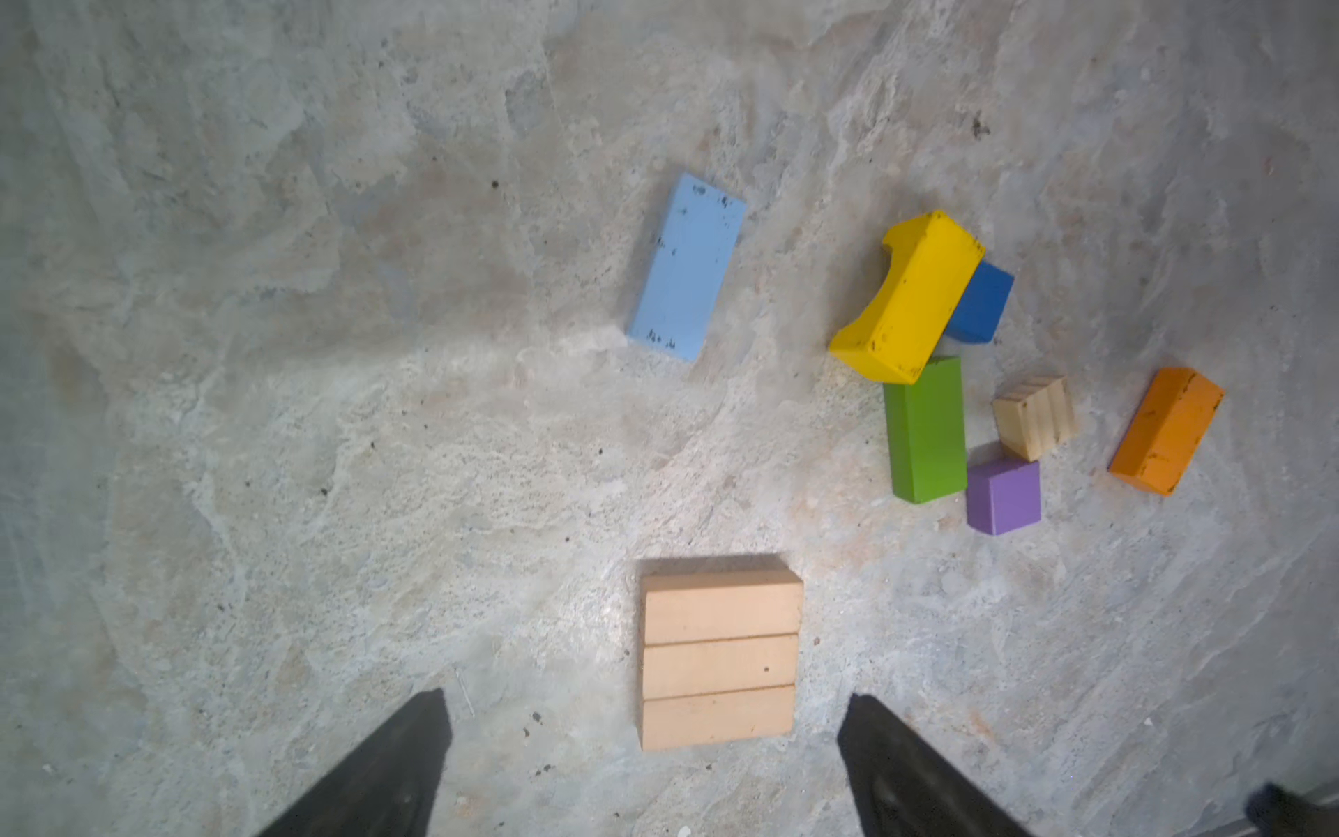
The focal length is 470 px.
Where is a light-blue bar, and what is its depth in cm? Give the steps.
Position in the image: (687, 267)
Edges: (653, 256), (723, 279)
Span in pixels = sqrt((723 - 653)^2 + (279 - 256)^2) = 74 px
Real span: about 2.9 cm
Depth = focal length * real span / span in pixels = 470 * 2.9 / 74 = 18.4 cm
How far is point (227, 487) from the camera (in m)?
0.179
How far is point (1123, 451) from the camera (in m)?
0.253
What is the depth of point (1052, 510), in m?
0.255
